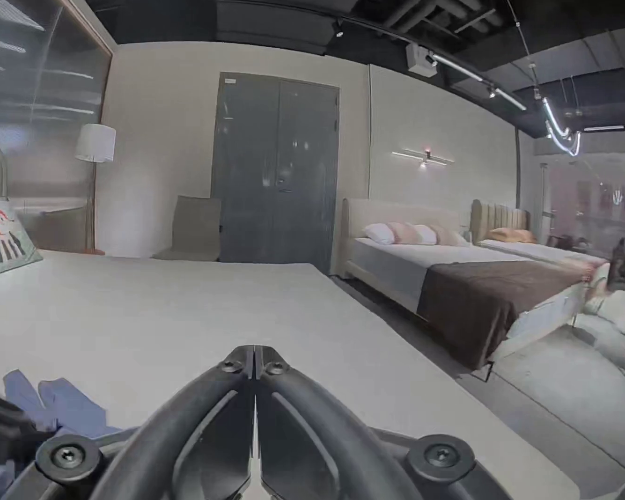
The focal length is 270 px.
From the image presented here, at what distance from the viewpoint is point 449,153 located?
3589mm

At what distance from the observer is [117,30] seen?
1.887 metres

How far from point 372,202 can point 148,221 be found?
2.577 m

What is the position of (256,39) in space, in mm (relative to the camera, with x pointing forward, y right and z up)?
(2408, -534, 2444)

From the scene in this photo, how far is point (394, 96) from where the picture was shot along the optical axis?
315.6 centimetres

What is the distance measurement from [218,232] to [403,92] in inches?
123.73

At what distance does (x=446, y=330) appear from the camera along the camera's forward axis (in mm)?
1529

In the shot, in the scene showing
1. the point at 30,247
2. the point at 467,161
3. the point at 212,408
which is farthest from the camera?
the point at 467,161

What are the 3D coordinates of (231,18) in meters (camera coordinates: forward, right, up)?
(1.961, -0.718, 2.405)

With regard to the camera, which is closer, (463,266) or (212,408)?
(212,408)

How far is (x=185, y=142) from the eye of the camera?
97.32 inches

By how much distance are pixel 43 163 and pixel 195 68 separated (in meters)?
1.957

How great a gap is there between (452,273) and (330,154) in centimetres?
205.6

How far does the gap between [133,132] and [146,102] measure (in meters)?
0.375

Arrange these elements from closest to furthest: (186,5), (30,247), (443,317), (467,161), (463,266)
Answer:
(30,247) < (443,317) < (463,266) < (186,5) < (467,161)

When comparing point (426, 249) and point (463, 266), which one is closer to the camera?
point (463, 266)

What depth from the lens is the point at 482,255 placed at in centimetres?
247.2

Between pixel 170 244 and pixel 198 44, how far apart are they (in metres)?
2.404

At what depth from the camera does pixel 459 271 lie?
1615 millimetres

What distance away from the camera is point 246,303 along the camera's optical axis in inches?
32.81

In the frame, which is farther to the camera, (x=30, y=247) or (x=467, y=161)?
(x=467, y=161)

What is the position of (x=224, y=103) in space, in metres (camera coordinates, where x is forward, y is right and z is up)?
(2.533, -0.922, 1.625)

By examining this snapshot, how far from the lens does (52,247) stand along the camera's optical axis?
152.2 centimetres
